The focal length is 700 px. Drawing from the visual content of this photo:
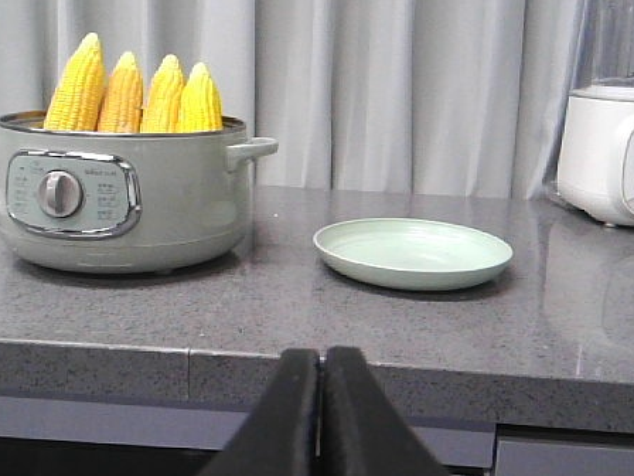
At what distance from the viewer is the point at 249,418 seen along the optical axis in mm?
93

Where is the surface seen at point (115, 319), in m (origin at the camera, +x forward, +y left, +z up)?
(0.558, 0.158, -0.064)

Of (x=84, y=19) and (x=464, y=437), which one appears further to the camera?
(x=84, y=19)

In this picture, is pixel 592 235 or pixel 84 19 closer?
pixel 592 235

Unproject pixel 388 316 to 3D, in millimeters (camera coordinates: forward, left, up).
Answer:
(586, -59, -66)

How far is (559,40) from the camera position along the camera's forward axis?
1.036 metres

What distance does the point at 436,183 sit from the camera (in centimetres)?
111.4

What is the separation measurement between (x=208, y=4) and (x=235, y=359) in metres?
0.711

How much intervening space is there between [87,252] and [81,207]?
0.042 meters

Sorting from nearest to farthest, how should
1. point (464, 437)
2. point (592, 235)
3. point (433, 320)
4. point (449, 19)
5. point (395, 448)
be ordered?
point (395, 448) < point (464, 437) < point (433, 320) < point (592, 235) < point (449, 19)

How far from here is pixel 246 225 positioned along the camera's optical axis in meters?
0.717

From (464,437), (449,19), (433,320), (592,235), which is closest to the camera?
(464,437)

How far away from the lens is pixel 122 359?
1.679ft

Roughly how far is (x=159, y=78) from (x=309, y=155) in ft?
1.198

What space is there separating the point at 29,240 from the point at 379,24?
0.642 m

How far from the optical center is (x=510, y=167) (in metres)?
1.093

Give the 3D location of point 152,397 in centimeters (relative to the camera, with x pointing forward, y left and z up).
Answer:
(52.0, 12.0, -11.6)

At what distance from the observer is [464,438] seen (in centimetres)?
52.4

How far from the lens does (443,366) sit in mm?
500

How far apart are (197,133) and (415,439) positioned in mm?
565

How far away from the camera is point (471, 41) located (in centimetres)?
105.4

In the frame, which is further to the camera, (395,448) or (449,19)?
(449,19)

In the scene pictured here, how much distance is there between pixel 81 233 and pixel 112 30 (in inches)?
23.34
